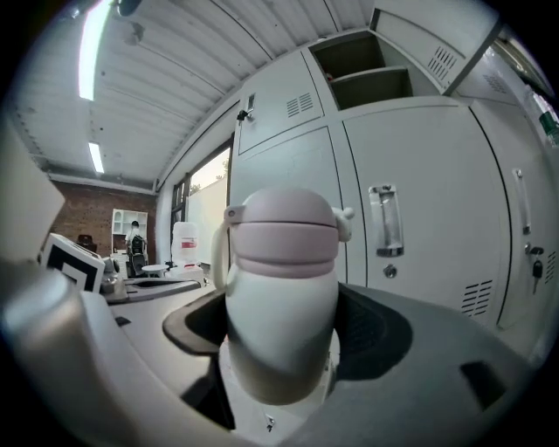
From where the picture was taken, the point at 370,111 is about 6.9 inches away.
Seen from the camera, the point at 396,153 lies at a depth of 6.2 inches.
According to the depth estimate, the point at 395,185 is 6.3 inches from the camera.
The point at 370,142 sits 7.1 inches from the camera.
